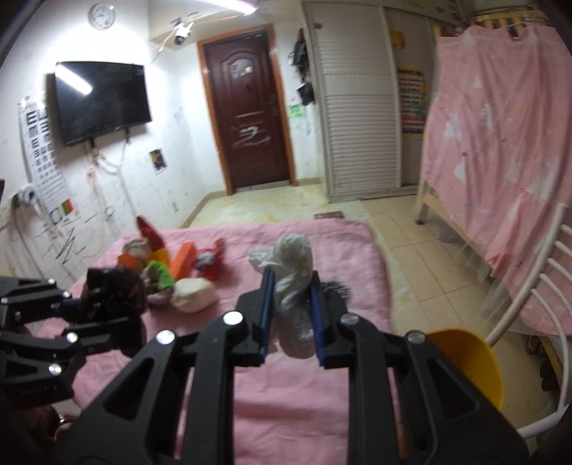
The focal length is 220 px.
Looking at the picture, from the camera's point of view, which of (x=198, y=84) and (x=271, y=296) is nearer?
(x=271, y=296)

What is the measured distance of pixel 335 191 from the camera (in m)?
2.109

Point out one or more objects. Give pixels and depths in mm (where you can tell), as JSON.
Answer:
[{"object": "yellow-seated white chair", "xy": [468, 361]}, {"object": "black bag", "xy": [111, 290], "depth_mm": 103}, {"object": "crumpled white plastic bag", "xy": [295, 283], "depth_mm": 106}]

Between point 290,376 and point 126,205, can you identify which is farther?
point 126,205

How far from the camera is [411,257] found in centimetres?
130.9

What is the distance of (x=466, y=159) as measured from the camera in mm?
916

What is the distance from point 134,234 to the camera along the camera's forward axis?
0.445 m

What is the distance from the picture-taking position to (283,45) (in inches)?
72.22

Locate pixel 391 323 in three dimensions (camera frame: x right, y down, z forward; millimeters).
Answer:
(107, 103, 197)

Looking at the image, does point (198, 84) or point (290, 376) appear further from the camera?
point (198, 84)

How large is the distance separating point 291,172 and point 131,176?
1802mm

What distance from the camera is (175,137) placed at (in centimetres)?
198.4

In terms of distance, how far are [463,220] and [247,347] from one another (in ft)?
4.591

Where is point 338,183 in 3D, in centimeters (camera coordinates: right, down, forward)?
(46.8, -40.5, 206.4)

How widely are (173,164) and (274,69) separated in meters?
1.504

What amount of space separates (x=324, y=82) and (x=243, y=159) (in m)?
1.394

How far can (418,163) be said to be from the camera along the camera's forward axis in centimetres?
196.1

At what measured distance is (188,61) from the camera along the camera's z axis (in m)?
1.864
